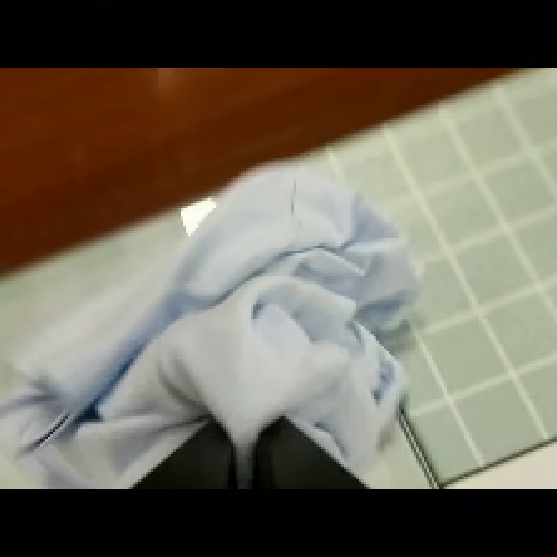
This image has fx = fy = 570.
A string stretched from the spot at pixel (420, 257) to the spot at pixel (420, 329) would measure 2.5 inches.
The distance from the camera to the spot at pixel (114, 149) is 21.5 inches.
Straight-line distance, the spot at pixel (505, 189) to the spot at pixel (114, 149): 13.8 inches.
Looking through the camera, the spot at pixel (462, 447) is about 15.8 inches away.
